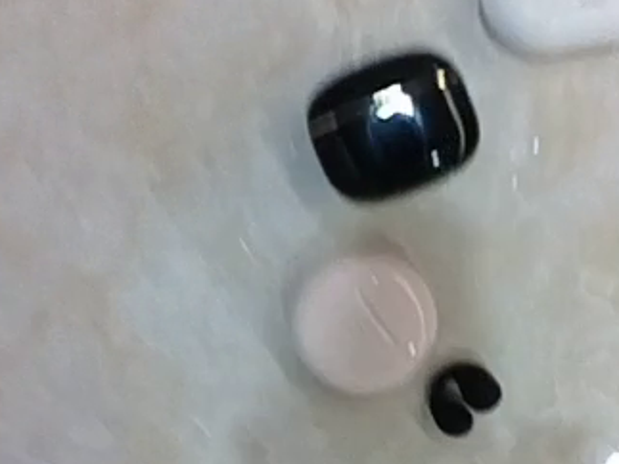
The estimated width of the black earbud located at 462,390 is 0.025 m.
